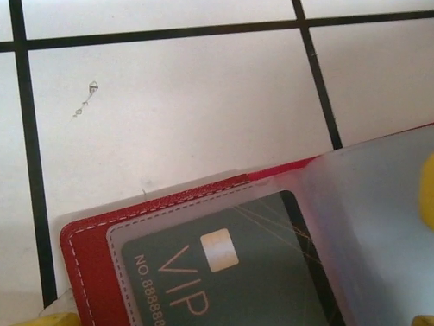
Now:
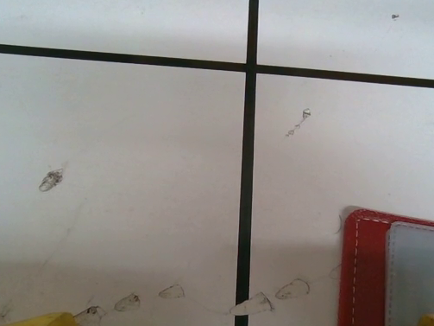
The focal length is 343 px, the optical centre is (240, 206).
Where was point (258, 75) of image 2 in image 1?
[30, 53]
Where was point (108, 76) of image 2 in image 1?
out of view
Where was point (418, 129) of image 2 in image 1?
[216, 81]
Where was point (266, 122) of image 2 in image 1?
[48, 105]
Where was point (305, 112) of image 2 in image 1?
[91, 86]
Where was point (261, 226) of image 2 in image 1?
[59, 221]
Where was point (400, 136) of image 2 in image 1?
[199, 92]
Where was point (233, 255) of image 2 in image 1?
[33, 258]
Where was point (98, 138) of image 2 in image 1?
out of view
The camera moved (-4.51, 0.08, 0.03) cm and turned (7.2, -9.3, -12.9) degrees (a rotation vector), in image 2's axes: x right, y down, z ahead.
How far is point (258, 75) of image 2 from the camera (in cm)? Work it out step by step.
Same point in image 1: (30, 53)
Lens distortion: small
Corrected for the turn = (30, 53) rotated by (-7.2, 9.3, 12.9) degrees = (137, 79)
Parallax in x = 137 − 258 = -121 px
Pixels from centre = 137 − 240 = -103 px
Depth = (focal length × move right − pixels from centre × move ahead) / parallax = (343 × (-4.51) − (-103) × 0.03) / (-121) = (-1546.93 − (-3.09)) / (-121) = -1543.84 / (-121) = 12.8 cm
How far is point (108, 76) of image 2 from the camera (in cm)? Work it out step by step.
Same point in image 1: out of view, so can't triangulate
Depth by eye ≈ 12.1 cm
